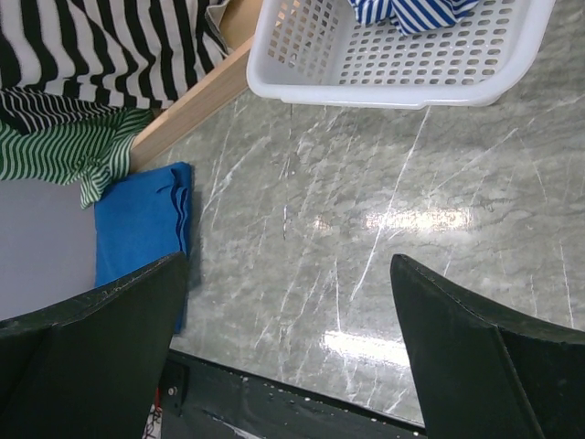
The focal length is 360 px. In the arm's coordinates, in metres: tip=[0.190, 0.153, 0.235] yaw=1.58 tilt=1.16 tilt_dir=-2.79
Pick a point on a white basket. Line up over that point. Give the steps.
White basket: at (313, 55)
Spot straight below the gripper: (450, 271)
Offset right in the image ≈ -0.122 m
Offset up in the image ≈ 0.246 m
Image right, in the arm's axes = (cos(yaw), sin(yaw)) = (cos(1.58), sin(1.58)) = (-0.009, 1.000)
Image up, in the arm's axes = (-sin(yaw), cos(yaw)) = (-1.000, -0.009)
Move = offset right × image right + offset up × image up = -0.122 × (-0.009, 1.000) + 0.246 × (-1.000, -0.009) = (-0.245, -0.124) m
New position = tip + move = (0.190, 0.153) + (-0.245, -0.124) = (-0.055, 0.029) m
Length of the move = √((-0.245)² + (-0.124)²) = 0.275 m
Lined up already (within 0.02 m)? 0.275 ≥ 0.02, so no
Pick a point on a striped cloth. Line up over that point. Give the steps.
Striped cloth: at (411, 16)
Spot straight below the gripper: (450, 271)
Offset right in the image ≈ -0.005 m
Offset up in the image ≈ 0.237 m
Image right, in the arm's axes = (cos(yaw), sin(yaw)) = (cos(1.58), sin(1.58)) = (-0.009, 1.000)
Image up, in the arm's axes = (-sin(yaw), cos(yaw)) = (-1.000, -0.009)
Move = offset right × image right + offset up × image up = -0.005 × (-0.009, 1.000) + 0.237 × (-1.000, -0.009) = (-0.237, -0.007) m
New position = tip + move = (0.190, 0.153) + (-0.237, -0.007) = (-0.047, 0.146) m
Length of the move = √((-0.237)² + (-0.007)²) = 0.237 m
Lined up already (within 0.02 m)? 0.237 ≥ 0.02, so no
